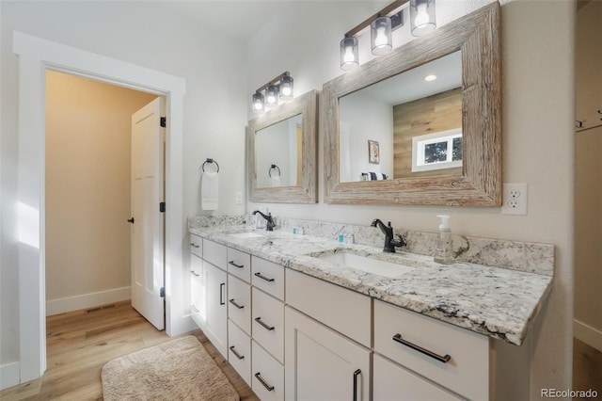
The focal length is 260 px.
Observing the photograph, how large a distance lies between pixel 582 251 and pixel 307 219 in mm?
2063

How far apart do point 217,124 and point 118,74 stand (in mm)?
808

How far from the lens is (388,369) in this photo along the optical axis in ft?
2.52

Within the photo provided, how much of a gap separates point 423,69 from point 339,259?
105 cm

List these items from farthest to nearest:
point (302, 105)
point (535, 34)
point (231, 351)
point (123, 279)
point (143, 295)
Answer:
point (123, 279)
point (143, 295)
point (302, 105)
point (231, 351)
point (535, 34)

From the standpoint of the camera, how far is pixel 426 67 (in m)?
1.23

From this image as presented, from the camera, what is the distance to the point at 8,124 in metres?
1.60

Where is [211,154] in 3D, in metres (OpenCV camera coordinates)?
(-0.84, -0.43, 2.41)

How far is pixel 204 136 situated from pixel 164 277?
4.26 ft

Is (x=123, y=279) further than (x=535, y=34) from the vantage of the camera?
Yes

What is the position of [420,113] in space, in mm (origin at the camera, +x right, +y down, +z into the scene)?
(587, -426, 1263)

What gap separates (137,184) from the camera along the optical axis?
2600 millimetres

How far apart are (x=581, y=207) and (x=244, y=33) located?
10.4ft

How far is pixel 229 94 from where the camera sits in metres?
2.53

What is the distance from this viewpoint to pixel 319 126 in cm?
181

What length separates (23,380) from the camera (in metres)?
1.62

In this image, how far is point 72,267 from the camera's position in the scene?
8.70ft

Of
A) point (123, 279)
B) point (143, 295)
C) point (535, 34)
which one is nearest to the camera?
point (535, 34)

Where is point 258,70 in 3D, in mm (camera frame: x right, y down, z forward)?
(-410, -1248, 2471)

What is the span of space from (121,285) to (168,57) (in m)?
2.46

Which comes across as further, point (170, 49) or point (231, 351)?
point (170, 49)

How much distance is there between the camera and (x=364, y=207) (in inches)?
60.7
